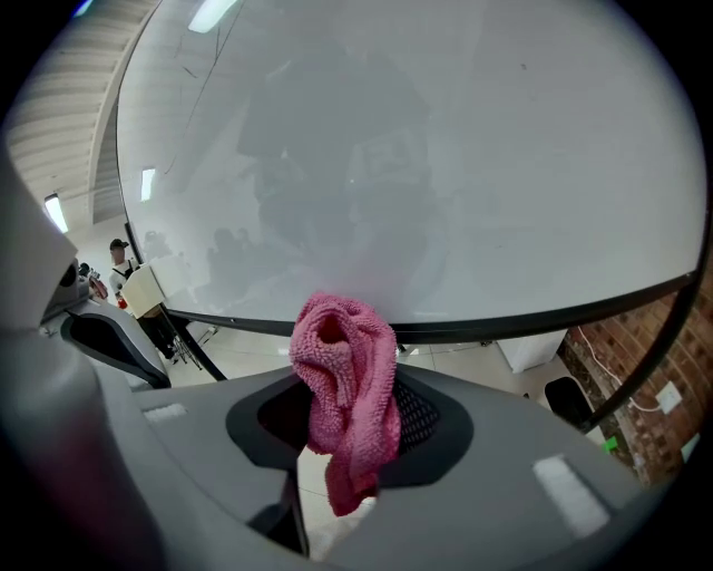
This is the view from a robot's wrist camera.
| point x=417, y=356 or point x=471, y=367 nearer camera | point x=471, y=367 |
| point x=469, y=371 or point x=412, y=352 nearer camera | point x=469, y=371 |
| point x=466, y=346 or point x=301, y=126 nearer camera | point x=301, y=126 |
| range to point x=475, y=374 (centimeters) | 74.8 |
| real distance point x=301, y=126 to point x=412, y=352 (centimeters) | 117.4 |
